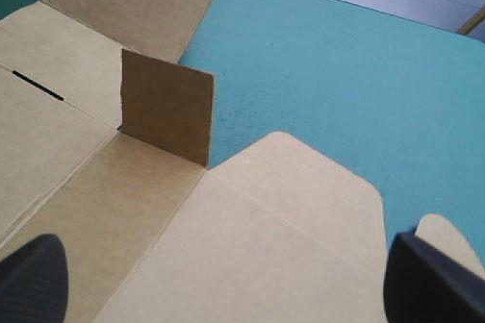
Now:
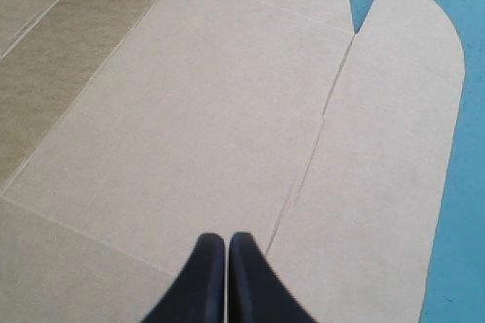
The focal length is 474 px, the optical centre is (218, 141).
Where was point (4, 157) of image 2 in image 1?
out of view
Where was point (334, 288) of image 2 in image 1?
out of view
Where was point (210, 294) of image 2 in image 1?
on the gripper
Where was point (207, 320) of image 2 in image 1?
on the gripper
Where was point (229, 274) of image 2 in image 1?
on the gripper
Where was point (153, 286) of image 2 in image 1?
out of view
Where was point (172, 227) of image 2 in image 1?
out of view
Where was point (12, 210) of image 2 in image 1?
out of view
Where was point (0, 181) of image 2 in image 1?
out of view
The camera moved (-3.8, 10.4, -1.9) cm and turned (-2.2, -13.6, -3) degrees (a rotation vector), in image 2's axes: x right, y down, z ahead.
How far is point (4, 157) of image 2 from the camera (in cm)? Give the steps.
Same point in image 1: out of view, so can't triangulate
Depth by eye: about 35.2 cm
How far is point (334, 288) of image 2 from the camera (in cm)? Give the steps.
Same point in image 1: out of view, so can't triangulate
Depth by eye: about 30.8 cm
